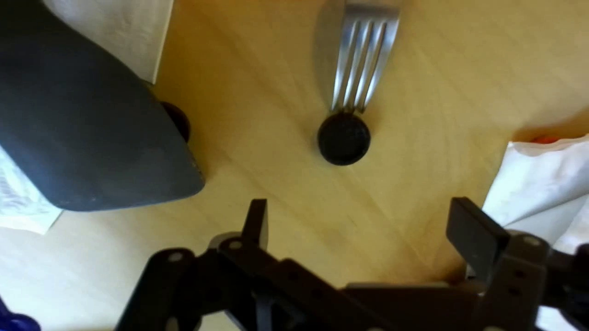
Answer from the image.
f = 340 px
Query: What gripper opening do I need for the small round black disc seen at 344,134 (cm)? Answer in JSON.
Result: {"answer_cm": 3.0}
